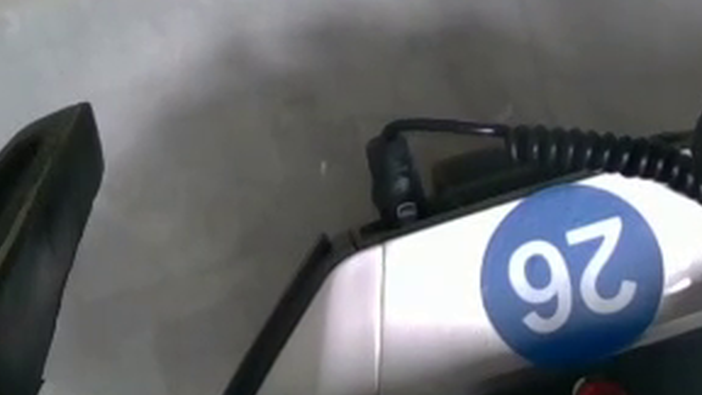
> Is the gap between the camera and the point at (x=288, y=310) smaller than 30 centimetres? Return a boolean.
false
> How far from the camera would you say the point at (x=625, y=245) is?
42.1 centimetres
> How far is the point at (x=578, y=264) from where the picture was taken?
42.0 centimetres
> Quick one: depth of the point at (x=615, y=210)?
41.7 centimetres
